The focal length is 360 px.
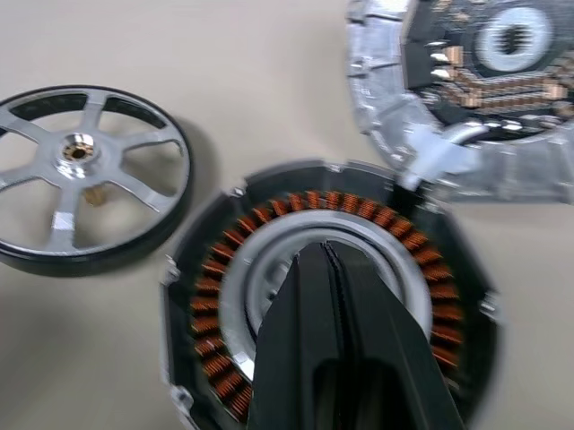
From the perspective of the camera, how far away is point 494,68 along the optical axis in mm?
104

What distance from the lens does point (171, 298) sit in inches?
3.99

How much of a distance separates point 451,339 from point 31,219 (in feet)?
0.537

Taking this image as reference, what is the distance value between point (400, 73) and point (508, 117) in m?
0.035

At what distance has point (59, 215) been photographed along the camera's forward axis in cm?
11.8

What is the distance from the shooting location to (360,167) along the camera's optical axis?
0.125 metres

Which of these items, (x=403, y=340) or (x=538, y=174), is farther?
(x=538, y=174)

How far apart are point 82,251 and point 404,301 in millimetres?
103

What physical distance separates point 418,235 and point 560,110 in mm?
52

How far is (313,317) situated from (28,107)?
0.145m

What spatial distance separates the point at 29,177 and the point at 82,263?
0.038 meters

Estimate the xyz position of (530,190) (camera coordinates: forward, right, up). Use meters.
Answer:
(0.104, 0.072, 0.008)

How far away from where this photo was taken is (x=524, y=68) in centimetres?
10.1

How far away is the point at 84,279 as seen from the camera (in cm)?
13.5

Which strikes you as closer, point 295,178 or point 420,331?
point 420,331

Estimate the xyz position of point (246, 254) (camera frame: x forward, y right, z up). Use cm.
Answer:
(11.2, -1.3, -1.2)

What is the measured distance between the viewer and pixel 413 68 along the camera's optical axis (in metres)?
0.113

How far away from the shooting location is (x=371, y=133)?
0.121 metres

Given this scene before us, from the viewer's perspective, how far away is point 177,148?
0.527 feet

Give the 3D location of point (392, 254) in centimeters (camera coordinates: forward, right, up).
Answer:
(11.0, 3.3, -1.2)
